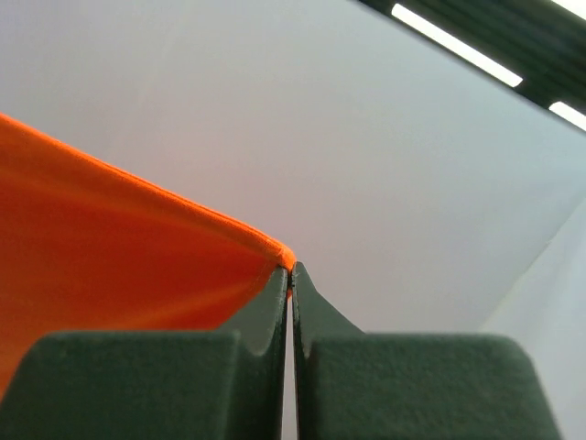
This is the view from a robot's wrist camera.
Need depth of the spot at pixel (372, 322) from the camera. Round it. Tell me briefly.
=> Somewhere near 71 centimeters.
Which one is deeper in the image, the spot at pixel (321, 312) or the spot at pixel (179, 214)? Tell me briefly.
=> The spot at pixel (179, 214), I'd say.
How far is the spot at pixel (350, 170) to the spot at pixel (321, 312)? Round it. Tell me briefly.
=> Around 61 centimeters, point to point.
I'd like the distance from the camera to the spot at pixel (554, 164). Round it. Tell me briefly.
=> That's 62 centimeters.
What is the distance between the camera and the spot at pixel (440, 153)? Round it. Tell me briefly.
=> It's roughly 65 centimeters from the lens.
